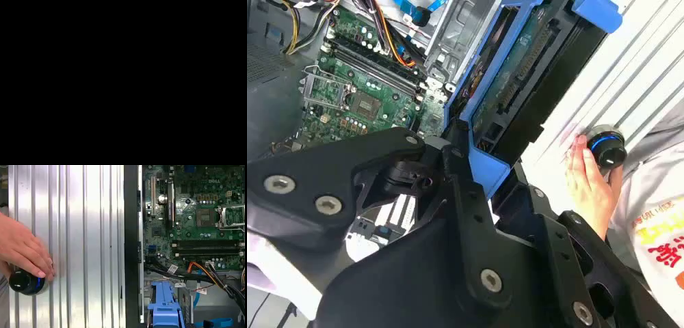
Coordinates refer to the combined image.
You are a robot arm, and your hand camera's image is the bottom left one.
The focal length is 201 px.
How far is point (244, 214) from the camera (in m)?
0.442
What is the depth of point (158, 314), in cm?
13.6
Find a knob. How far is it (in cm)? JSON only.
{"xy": [25, 282], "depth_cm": 40.5}
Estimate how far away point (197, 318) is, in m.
0.462
